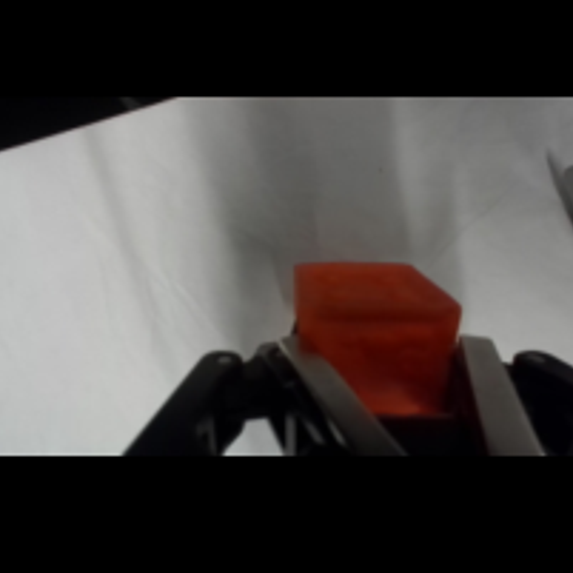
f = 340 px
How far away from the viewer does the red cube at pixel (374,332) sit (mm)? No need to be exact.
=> Close to 114 mm.
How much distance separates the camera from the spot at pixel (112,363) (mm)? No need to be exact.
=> That's 225 mm.
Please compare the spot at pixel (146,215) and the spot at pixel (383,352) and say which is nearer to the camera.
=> The spot at pixel (383,352) is closest.
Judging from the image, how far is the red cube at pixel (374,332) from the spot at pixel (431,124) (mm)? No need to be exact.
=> 135 mm or so.
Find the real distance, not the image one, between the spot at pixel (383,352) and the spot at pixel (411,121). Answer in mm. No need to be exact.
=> Estimated: 137 mm.
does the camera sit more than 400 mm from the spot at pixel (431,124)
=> no
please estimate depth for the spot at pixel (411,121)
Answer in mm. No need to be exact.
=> About 185 mm.
